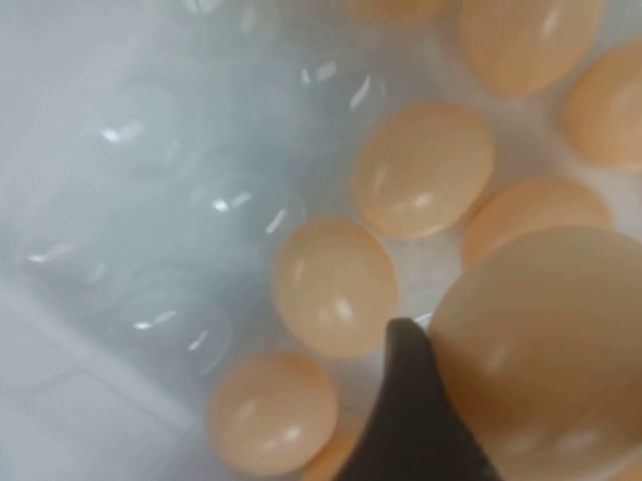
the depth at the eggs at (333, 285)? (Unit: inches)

About 8.3 inches.

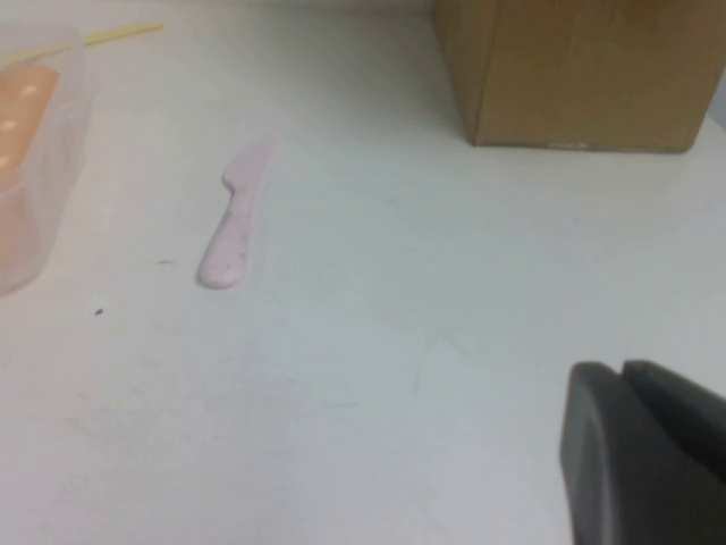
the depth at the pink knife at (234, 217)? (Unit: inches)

About 15.7 inches.

